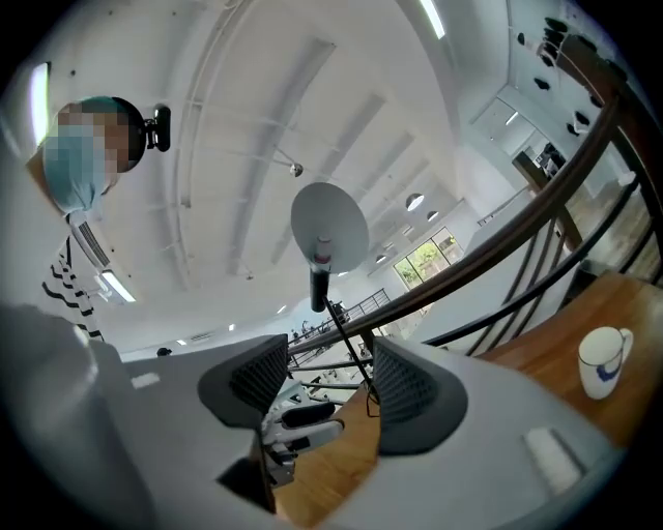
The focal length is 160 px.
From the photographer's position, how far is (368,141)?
3118 millimetres

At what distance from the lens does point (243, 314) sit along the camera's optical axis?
488.8 cm

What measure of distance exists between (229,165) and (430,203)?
7.253 meters

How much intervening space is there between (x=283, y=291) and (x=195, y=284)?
10.290ft

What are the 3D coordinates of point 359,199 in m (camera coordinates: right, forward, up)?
(1.030, 4.812, 2.008)

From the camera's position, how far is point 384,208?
228.08 inches

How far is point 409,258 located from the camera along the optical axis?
7283 millimetres

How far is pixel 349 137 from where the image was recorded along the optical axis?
291.6 cm

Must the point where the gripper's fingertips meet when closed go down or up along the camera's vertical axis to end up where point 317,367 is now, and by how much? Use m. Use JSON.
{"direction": "down", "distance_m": 0.892}

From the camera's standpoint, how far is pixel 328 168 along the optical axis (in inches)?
134.94

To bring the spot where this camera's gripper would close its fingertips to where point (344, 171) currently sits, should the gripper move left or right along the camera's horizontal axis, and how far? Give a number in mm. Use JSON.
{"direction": "right", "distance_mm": 422}

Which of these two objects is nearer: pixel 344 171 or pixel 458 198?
pixel 344 171

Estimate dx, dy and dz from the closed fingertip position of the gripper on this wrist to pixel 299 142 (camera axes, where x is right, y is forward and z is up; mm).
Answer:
(-528, 2437, 2322)

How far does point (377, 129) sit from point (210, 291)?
6.578 meters

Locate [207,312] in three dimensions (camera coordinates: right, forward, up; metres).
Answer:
(-3.847, 4.170, -1.628)

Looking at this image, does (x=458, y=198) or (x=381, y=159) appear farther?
(x=458, y=198)

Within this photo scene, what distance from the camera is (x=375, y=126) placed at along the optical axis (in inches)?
111.35

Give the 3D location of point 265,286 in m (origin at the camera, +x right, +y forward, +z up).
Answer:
(-2.334, 5.607, -0.934)

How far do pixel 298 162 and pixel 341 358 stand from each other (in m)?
6.265

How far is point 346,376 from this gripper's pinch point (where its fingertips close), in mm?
6266

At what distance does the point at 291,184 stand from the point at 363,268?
5332mm

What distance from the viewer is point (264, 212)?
357.7cm

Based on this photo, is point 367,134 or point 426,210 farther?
point 426,210

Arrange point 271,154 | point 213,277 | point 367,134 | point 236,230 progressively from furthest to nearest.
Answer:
1. point 213,277
2. point 236,230
3. point 367,134
4. point 271,154

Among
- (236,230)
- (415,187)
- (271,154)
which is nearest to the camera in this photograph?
(271,154)

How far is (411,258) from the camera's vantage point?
23.688ft

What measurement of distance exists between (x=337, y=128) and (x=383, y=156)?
5.933ft
